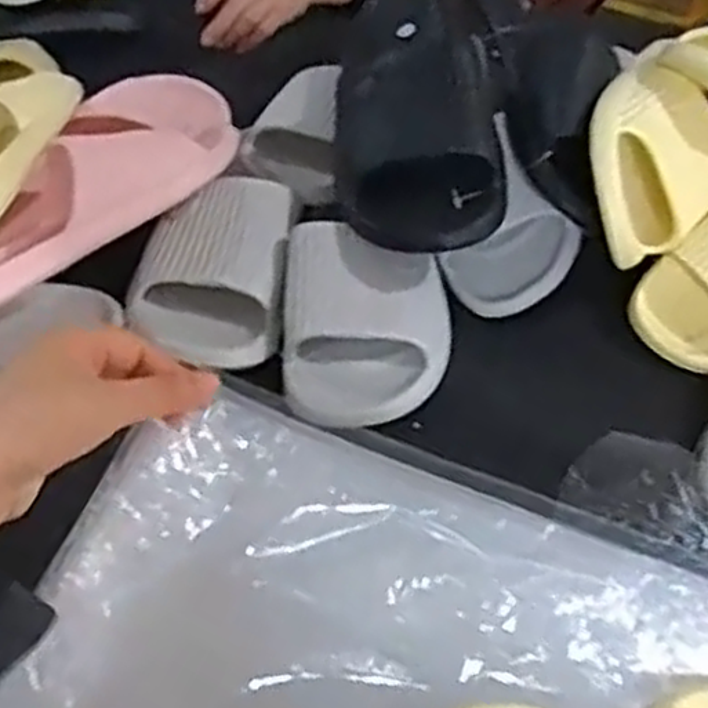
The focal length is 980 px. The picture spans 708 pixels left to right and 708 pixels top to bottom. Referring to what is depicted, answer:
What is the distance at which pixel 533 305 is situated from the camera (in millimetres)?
684

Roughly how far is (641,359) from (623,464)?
18.7 centimetres

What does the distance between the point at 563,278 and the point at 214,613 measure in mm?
347

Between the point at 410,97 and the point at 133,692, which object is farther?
the point at 410,97

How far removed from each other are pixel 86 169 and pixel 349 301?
0.20 metres

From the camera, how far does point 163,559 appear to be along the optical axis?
0.49 metres

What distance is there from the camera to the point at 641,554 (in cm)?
48.3

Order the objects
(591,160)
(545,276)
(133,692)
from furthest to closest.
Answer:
(545,276) > (591,160) > (133,692)

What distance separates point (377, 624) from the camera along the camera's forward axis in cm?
47.1

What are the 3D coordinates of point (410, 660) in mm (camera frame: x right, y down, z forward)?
(27, 142, 463)

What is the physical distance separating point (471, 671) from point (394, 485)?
0.10 meters

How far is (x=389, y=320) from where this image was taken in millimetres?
651

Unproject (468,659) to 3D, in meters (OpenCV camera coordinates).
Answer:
(0.053, 0.141, 0.460)

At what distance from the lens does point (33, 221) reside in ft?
2.49

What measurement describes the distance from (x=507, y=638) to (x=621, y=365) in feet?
0.81

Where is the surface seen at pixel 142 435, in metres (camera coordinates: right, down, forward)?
(-0.106, 0.041, 0.502)

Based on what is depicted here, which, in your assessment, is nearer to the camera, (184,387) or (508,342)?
(184,387)

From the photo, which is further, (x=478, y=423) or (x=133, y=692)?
(x=478, y=423)

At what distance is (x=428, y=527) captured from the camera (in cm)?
49.3

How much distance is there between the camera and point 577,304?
680 mm

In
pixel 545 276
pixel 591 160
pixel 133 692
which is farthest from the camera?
pixel 545 276

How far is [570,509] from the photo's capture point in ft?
1.62
